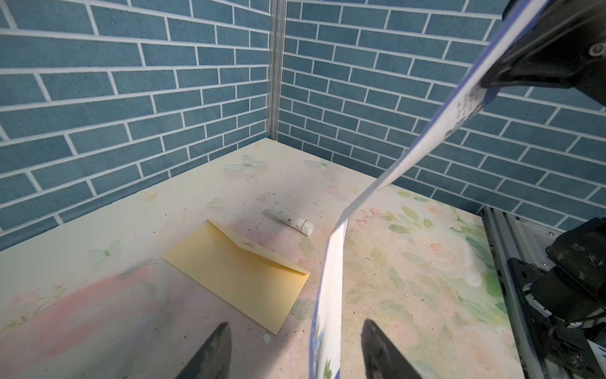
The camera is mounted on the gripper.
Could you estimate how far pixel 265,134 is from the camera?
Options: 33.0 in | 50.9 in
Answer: 33.0 in
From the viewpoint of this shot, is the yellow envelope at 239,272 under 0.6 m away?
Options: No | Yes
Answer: Yes
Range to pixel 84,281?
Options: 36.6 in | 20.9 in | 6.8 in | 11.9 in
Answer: 11.9 in
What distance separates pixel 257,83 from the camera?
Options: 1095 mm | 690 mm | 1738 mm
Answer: 690 mm
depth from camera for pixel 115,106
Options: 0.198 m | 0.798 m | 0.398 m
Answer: 0.398 m
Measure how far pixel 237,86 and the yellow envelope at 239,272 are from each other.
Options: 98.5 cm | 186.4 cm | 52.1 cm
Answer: 52.1 cm
